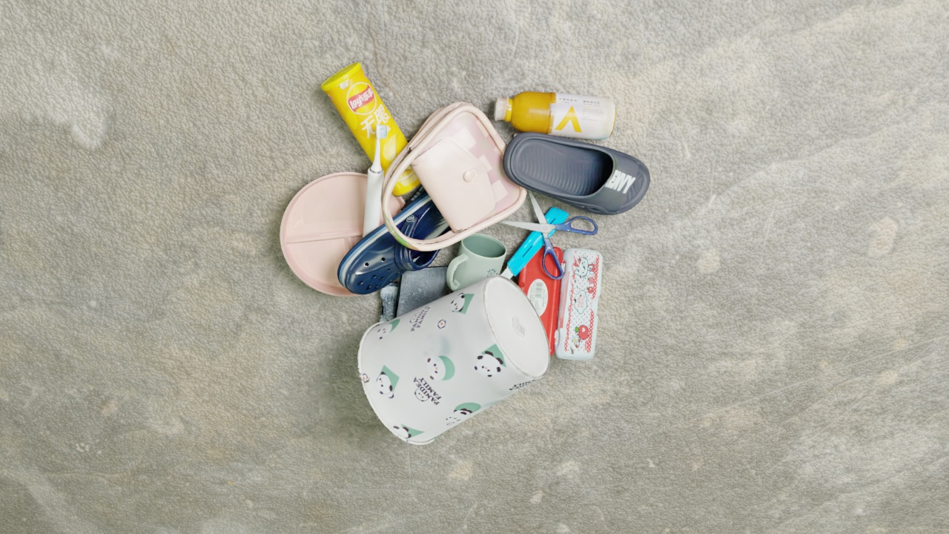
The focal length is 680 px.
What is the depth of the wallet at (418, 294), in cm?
126.0
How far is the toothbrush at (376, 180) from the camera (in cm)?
110.0
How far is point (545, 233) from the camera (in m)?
1.173
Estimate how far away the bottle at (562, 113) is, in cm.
108.0
